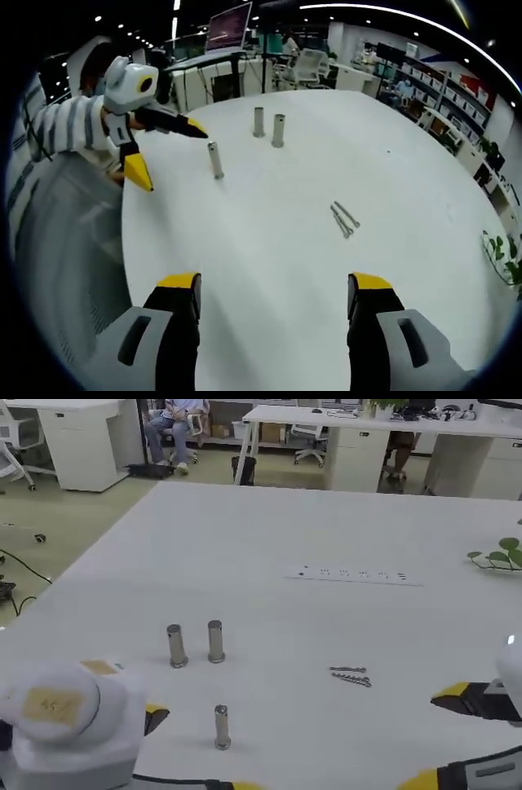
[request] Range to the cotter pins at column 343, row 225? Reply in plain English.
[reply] Looking through the camera, the cotter pins at column 343, row 225 are about 224 millimeters away.
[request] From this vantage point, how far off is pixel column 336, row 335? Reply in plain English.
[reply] The depth at pixel column 336, row 335 is 132 millimeters.
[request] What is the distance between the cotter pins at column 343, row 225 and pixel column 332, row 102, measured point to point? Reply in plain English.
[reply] The direct distance between the cotter pins at column 343, row 225 and pixel column 332, row 102 works out to 559 millimeters.
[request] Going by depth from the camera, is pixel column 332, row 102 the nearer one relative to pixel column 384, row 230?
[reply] no
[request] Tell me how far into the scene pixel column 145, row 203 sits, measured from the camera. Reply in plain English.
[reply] From where the picture was taken, pixel column 145, row 203 is about 234 millimeters away.
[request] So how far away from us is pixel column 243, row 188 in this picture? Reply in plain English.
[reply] Pixel column 243, row 188 appears at a camera distance of 260 millimeters.
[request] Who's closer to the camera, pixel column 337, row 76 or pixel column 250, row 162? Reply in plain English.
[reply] Between pixel column 337, row 76 and pixel column 250, row 162, the lens is nearest to pixel column 250, row 162.
